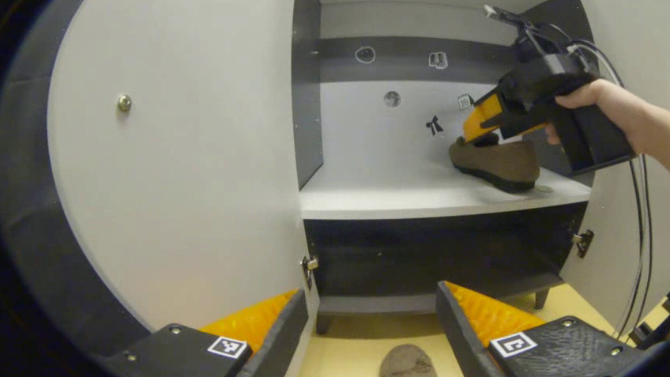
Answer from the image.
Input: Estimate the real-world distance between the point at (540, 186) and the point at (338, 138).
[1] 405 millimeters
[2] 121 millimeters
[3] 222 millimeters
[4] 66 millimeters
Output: [1] 405 millimeters
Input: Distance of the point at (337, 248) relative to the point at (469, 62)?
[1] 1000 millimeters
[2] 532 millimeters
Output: [2] 532 millimeters
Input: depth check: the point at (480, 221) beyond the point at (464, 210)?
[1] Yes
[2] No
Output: [1] Yes
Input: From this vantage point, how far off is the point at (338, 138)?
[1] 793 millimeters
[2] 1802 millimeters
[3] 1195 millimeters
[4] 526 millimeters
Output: [4] 526 millimeters
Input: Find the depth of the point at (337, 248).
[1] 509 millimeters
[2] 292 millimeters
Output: [1] 509 millimeters
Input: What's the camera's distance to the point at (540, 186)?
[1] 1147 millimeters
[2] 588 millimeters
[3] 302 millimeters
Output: [3] 302 millimeters
